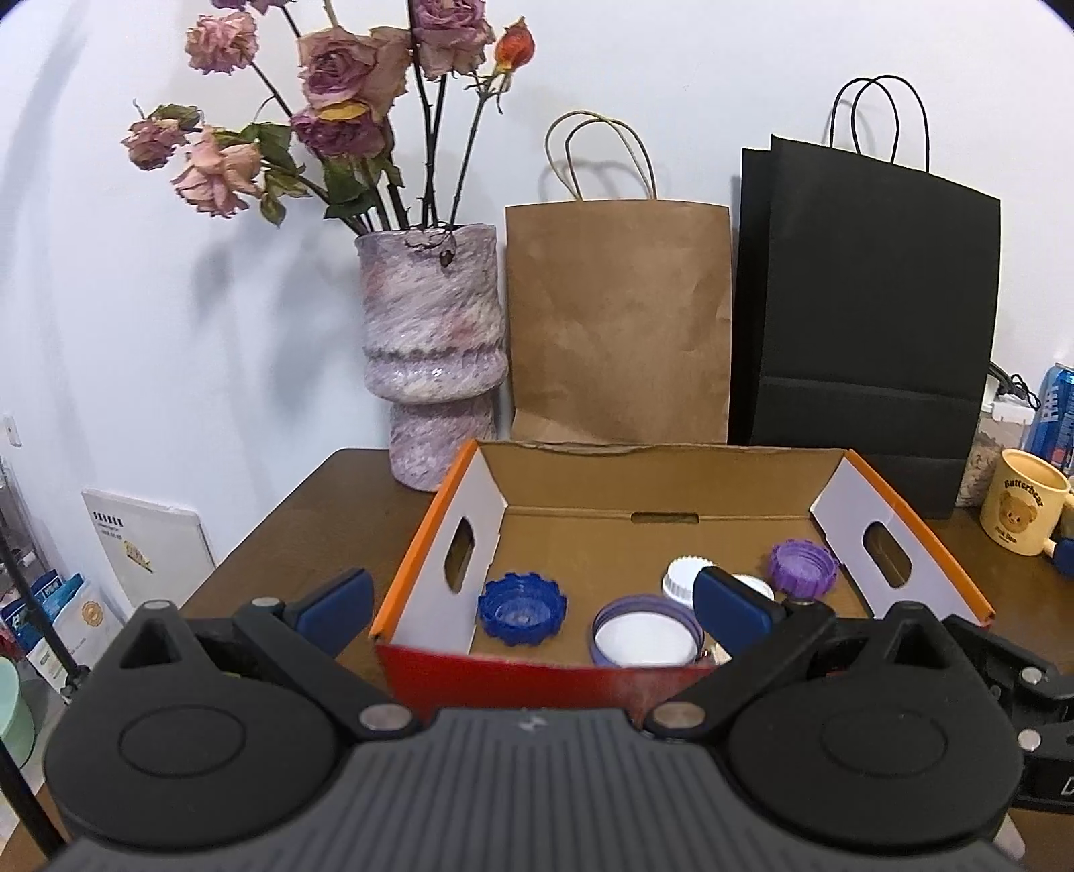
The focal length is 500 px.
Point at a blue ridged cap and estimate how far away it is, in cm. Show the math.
Pixel: (520, 610)
Edges: (478, 610), (566, 608)
Size in the image = √((566 − 478)² + (610 − 608)²) = 88 px
Physical size ≈ 5.4 cm
Distance = focal length × physical size ÷ size in the image = 500 × 5.4 ÷ 88 = 30.7 cm
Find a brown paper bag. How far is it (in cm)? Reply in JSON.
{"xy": [617, 289], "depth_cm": 41.7}
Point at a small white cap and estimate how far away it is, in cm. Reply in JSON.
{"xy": [680, 573], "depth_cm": 32.6}
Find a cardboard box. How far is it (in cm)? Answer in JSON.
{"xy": [598, 519], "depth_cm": 42.0}
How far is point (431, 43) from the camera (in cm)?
23.9
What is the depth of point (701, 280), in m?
0.40
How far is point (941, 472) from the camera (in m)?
0.37
